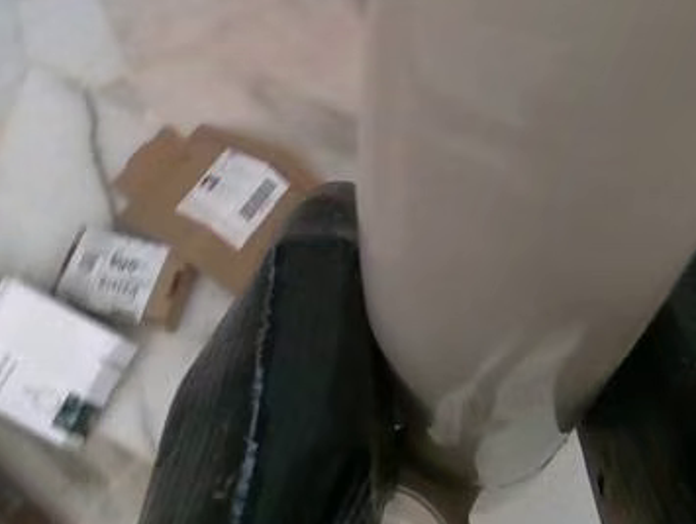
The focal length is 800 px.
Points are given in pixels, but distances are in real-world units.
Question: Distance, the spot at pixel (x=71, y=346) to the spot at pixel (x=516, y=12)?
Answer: around 74.6 cm

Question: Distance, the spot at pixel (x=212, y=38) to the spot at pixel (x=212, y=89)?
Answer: around 7.9 cm

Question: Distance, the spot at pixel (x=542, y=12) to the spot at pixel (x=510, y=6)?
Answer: around 0.3 cm

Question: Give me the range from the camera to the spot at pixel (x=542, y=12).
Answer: around 7.7 cm

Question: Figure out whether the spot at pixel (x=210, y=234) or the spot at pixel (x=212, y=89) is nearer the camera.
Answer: the spot at pixel (x=210, y=234)

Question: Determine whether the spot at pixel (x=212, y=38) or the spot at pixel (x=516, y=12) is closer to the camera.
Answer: the spot at pixel (x=516, y=12)

